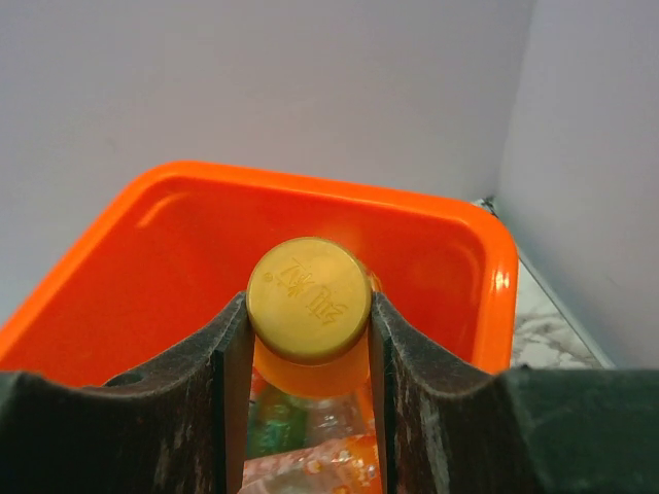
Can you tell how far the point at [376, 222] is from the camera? 286 millimetres
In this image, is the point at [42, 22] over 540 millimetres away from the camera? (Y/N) N
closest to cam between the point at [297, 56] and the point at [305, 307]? the point at [305, 307]
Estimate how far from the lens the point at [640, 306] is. 482 millimetres
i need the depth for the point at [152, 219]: 337 millimetres
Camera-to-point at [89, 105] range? 427 millimetres
